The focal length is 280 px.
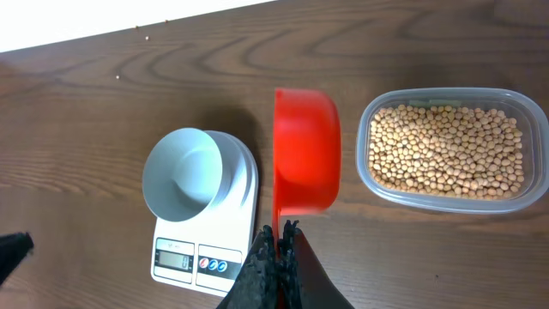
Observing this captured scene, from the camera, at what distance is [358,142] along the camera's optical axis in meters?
0.294

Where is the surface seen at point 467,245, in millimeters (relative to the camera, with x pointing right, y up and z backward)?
(212, -101, -299)

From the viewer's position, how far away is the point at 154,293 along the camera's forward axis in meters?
0.412

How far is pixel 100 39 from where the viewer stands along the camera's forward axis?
1.999 feet

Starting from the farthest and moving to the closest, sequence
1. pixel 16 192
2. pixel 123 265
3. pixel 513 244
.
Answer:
pixel 16 192 > pixel 123 265 > pixel 513 244

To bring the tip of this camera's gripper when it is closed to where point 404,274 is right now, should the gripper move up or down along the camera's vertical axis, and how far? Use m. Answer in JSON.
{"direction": "down", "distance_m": 0.102}

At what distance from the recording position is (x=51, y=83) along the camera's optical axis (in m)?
0.630

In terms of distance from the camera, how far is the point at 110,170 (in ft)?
1.650

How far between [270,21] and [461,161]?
0.350m

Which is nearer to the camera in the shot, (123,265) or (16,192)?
(123,265)

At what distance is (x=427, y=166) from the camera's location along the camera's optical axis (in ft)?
0.929

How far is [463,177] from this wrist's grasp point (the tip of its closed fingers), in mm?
257

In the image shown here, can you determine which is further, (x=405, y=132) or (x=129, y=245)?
(x=129, y=245)

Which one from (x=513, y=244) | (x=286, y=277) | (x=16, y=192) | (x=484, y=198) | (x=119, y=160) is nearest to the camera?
(x=286, y=277)

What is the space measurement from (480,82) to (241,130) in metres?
0.319

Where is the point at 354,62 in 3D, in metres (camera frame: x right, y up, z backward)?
(0.118, 0.129, -0.394)

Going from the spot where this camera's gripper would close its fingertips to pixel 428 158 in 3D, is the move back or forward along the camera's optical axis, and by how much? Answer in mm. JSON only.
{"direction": "forward", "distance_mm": 192}

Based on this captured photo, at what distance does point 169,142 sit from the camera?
370 millimetres

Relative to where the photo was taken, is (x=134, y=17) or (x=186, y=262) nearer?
(x=186, y=262)

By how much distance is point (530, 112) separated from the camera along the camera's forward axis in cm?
25.0

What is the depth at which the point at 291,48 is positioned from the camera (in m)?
0.435

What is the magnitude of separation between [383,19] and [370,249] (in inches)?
12.42

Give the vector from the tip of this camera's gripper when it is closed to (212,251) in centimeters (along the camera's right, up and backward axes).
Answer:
(-8.0, -9.9, -28.0)

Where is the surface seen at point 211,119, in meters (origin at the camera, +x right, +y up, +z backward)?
(-0.098, 0.054, -0.454)

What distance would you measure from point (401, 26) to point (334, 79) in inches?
4.60

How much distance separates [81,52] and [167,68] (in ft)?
0.878

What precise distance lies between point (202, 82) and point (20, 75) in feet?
1.796
